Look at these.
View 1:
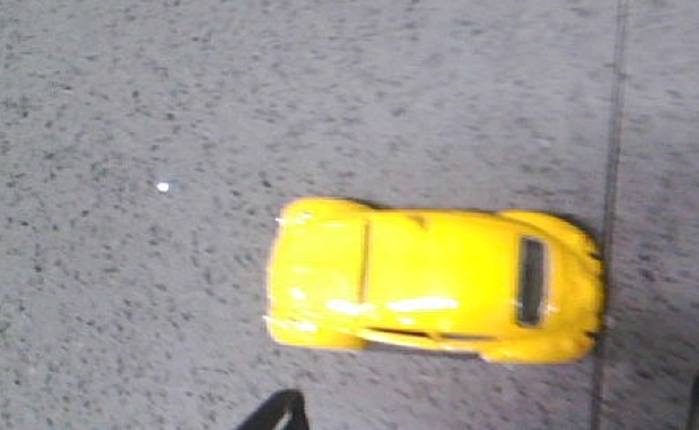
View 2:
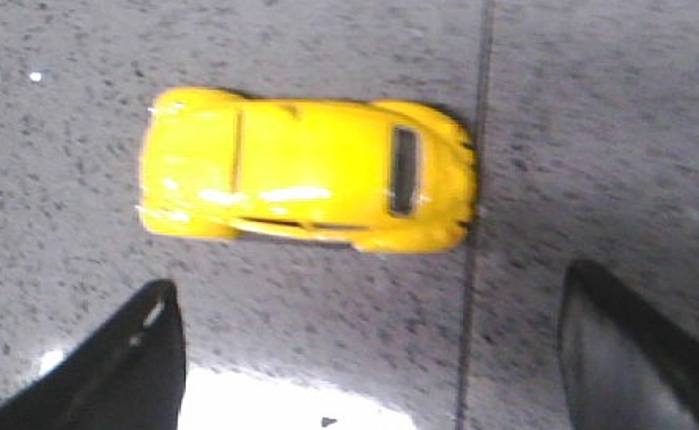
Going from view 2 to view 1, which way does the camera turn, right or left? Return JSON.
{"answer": "left"}
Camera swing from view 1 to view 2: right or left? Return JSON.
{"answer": "right"}
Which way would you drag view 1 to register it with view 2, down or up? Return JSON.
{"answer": "up"}
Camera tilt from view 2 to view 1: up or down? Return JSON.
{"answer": "up"}
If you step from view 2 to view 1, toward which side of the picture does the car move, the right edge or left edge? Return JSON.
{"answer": "right edge"}
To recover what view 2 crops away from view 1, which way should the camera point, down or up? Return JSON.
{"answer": "up"}
